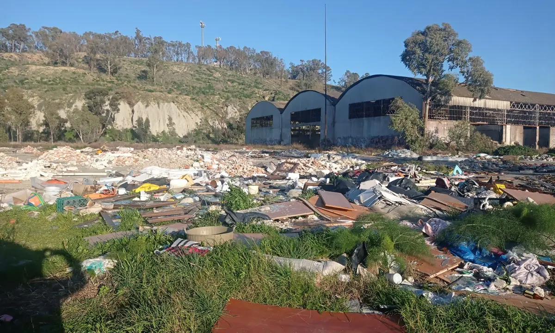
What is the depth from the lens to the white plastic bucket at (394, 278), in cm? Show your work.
Edge pixels: (387, 278), (402, 278)
True span parallel to the image plane ≈ 17.6 cm
Apparent span = 402 − 387 = 15 px
Focal length ≈ 390 px
Depth = focal length × true span / apparent span = 390 × 17.6 / 15 = 457.6 cm
